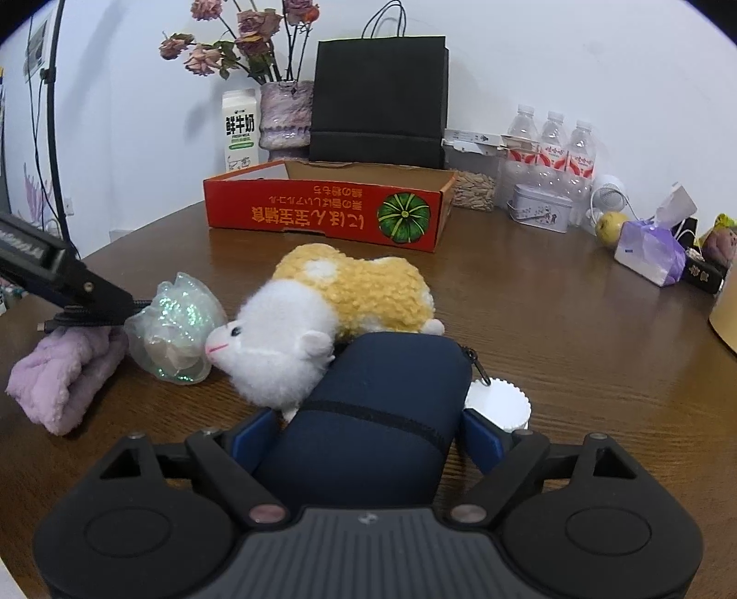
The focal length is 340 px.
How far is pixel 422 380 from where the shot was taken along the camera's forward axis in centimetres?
14.5

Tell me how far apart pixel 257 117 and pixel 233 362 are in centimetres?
65.4

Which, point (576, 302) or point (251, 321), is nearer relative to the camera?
point (251, 321)

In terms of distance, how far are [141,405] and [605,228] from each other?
2.123 feet

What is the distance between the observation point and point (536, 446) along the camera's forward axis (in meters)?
0.080

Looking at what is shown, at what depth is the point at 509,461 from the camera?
0.243 ft

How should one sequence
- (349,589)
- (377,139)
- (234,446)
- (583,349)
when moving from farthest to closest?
(377,139) → (583,349) → (234,446) → (349,589)

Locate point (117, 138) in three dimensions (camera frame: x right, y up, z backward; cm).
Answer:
(-88.6, 68.1, -81.2)

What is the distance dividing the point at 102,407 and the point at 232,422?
0.313ft

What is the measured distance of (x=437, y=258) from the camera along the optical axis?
365mm

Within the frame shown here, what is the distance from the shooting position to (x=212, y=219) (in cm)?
43.7

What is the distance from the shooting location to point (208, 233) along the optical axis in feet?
1.413

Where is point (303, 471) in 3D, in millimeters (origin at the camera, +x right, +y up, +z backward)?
(-21, -45, -104)

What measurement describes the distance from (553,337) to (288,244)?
29.7cm

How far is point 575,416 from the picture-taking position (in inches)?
6.92

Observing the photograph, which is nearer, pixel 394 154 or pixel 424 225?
pixel 424 225

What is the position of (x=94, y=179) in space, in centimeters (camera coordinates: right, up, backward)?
(-110.2, 61.1, -93.5)

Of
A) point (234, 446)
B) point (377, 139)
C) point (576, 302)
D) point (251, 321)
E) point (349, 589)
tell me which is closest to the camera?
point (349, 589)

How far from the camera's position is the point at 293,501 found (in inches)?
3.87

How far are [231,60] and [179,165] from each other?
0.447 meters

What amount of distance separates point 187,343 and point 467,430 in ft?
0.475

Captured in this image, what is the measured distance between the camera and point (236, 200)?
40.7 centimetres
